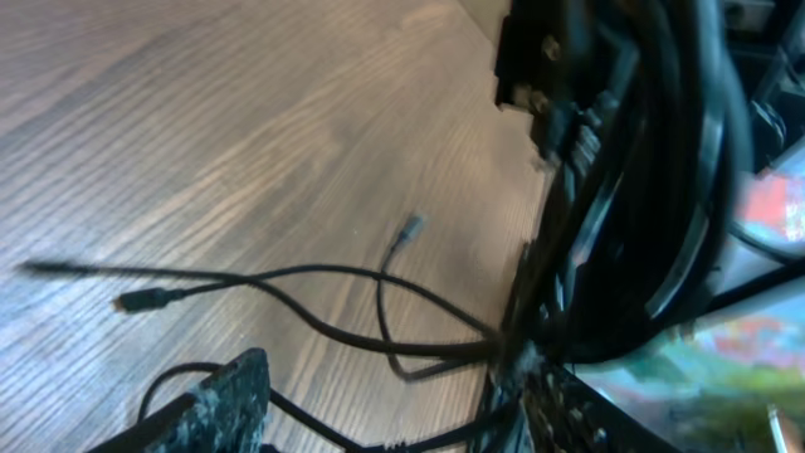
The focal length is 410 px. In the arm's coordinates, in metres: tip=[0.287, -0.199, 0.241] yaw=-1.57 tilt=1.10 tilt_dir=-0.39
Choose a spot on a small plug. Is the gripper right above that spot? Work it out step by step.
Small plug: at (146, 300)
Going straight down, the gripper lands at: (173, 422)
Error right in the picture: about -0.038 m
Error up in the picture: about 0.077 m
Picture right, in the arm's axes = (cos(yaw), sin(yaw)) = (cos(-1.57), sin(-1.57)) = (0.001, -1.000)
Picture up, in the arm's axes = (-sin(yaw), cos(yaw)) = (1.000, 0.001)
Move = error right * picture right + error up * picture up = -0.038 * (0.001, -1.000) + 0.077 * (1.000, 0.001) = (0.077, 0.038) m
New position = tip + move = (0.287, -0.199) + (0.077, 0.038) = (0.364, -0.161) m
Distance to move = sqrt(0.077^2 + 0.038^2) = 0.086 m
Lined up (within 0.02 m)? 0.086 >= 0.02, so no
